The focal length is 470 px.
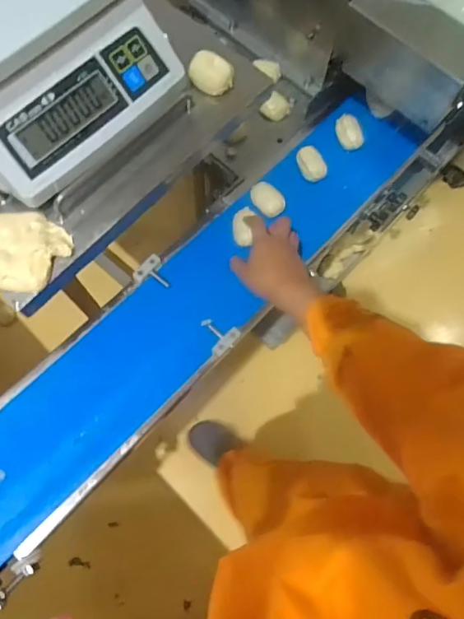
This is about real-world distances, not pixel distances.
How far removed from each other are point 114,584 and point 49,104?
1215 mm

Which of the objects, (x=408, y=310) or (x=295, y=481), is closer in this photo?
(x=295, y=481)

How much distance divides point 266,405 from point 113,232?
0.988 metres

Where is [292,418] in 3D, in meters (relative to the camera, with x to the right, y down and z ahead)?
(0.152, 0.274, 1.190)

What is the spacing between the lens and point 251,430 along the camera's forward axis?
4.696ft

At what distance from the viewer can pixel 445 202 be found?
1809mm

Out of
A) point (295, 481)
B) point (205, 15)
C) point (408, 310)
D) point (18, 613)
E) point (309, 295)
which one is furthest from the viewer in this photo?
point (408, 310)

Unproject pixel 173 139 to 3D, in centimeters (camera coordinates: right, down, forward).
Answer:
(-7.5, -21.7, 60.7)

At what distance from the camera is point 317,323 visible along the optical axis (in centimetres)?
48.8

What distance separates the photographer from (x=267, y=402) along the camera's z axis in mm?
1435

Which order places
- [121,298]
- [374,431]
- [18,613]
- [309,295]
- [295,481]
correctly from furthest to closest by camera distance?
[18,613], [121,298], [295,481], [309,295], [374,431]

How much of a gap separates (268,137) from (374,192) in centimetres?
22.1

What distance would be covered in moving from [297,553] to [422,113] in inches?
26.68

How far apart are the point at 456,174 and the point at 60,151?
1.633 meters

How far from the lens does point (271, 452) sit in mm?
1124

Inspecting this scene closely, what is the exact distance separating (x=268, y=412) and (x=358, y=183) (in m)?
0.815

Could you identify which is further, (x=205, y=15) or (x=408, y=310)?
(x=408, y=310)

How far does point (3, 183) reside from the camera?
519 millimetres

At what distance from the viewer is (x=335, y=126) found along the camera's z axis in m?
0.820

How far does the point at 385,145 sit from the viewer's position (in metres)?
0.828

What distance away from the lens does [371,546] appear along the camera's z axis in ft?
0.823

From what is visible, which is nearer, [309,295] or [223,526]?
[309,295]

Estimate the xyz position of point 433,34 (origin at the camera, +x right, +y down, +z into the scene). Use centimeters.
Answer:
(29.6, -40.4, 69.6)
